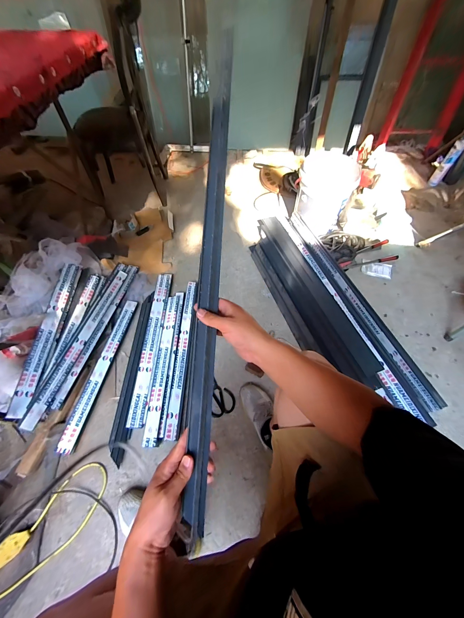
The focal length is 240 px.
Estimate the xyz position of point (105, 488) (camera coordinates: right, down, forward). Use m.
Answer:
(-0.436, 0.620, 0.826)

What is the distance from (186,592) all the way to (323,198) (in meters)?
1.535

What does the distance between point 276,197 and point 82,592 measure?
1.932 meters

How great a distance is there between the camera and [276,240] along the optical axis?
1.306 meters

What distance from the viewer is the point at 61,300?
3.507ft

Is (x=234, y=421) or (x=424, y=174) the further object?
(x=424, y=174)

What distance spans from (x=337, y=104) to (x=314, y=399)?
7.814 ft

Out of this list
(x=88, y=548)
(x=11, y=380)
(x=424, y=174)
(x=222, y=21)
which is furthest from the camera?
(x=424, y=174)

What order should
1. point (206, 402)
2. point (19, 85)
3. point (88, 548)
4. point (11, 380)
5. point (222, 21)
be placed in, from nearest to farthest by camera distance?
point (206, 402) → point (19, 85) → point (88, 548) → point (11, 380) → point (222, 21)

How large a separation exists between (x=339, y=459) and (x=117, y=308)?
107.6 cm

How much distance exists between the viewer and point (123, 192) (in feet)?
6.381

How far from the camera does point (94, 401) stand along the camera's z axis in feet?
3.132

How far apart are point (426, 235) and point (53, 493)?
2.302m

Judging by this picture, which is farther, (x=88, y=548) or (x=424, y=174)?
(x=424, y=174)

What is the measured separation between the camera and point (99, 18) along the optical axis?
5.493 ft

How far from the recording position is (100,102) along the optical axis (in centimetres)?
192.8

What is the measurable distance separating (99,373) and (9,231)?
2.766 feet

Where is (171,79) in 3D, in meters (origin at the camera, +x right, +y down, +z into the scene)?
(-0.467, -1.776, 1.851)

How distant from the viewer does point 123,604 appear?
0.324m

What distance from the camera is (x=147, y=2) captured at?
5.143ft

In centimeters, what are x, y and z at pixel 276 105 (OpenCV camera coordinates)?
(37.6, -170.7, 200.4)

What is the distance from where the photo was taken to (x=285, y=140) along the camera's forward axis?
82.83 inches

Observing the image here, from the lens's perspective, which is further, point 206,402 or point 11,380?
point 11,380
